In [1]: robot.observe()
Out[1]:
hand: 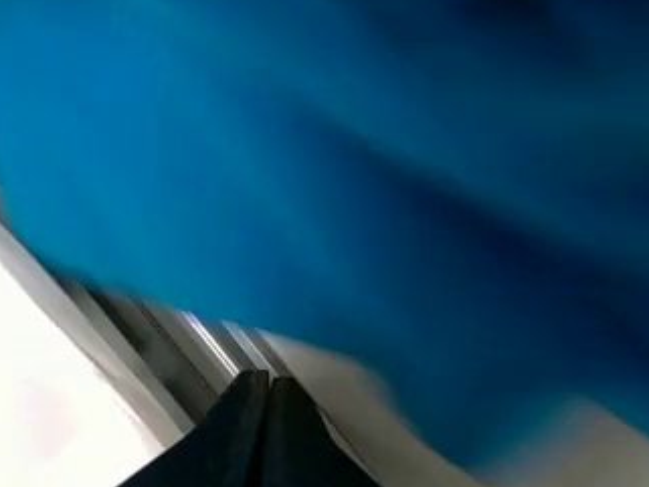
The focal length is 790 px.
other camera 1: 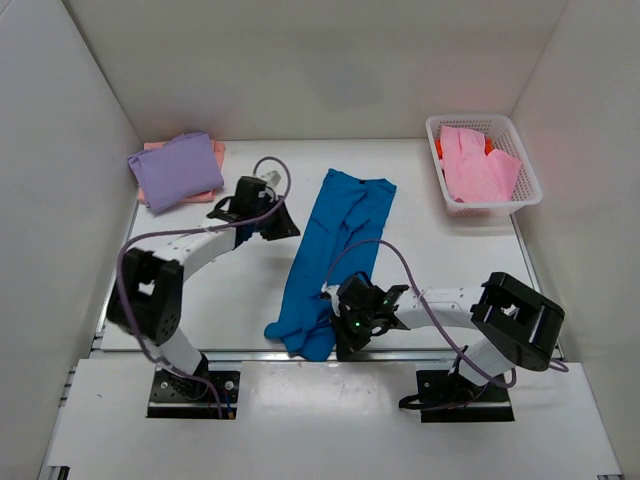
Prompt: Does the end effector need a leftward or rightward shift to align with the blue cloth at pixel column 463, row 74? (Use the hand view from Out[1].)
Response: To bring the tool in line with the blue cloth at pixel column 463, row 74, nudge it right.

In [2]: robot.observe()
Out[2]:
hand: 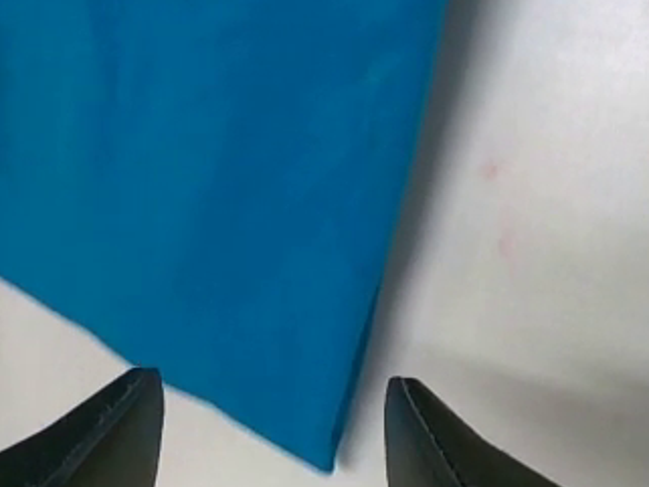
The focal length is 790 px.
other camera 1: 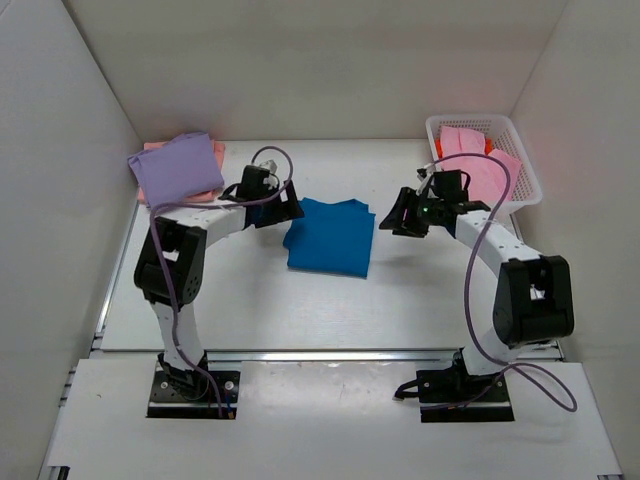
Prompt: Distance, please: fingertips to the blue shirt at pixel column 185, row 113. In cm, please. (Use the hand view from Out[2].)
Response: Distance from the fingertips to the blue shirt at pixel column 185, row 113: 15.2 cm.

